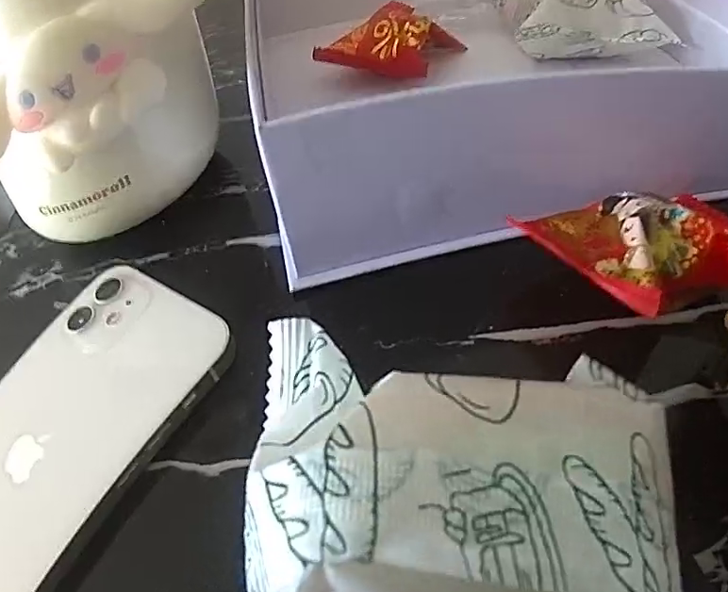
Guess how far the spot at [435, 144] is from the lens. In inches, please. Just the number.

6.2

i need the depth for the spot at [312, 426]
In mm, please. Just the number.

92

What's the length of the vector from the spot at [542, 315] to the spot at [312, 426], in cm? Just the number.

9.7

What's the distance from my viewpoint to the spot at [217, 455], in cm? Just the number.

15.0

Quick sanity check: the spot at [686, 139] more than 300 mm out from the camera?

No

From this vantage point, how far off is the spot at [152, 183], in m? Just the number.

0.203

